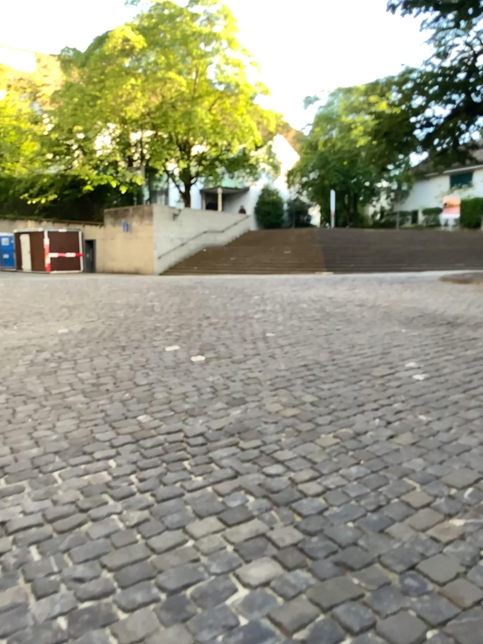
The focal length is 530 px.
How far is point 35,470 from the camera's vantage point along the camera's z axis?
9.55 feet

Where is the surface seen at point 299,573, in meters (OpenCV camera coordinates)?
(0.22, 0.99, 2.01)

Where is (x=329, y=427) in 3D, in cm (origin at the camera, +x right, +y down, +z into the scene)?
(58, 74, 345)

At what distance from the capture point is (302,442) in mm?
3229

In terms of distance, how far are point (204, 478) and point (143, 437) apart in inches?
27.2

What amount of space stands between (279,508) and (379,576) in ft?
1.98

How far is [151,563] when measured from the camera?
6.83 ft

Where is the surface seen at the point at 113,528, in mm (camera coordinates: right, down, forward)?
(-560, 938, 2322)

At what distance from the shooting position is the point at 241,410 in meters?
3.82

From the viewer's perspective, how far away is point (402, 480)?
2.74m

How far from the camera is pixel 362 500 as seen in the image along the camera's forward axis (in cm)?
255

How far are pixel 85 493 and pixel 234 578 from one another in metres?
1.00

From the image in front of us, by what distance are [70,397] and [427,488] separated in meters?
2.70

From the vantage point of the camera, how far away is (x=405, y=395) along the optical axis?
4.00m

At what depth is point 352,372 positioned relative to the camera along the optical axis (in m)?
4.67

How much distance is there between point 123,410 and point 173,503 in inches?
55.2

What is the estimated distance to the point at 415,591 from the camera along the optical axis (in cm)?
191
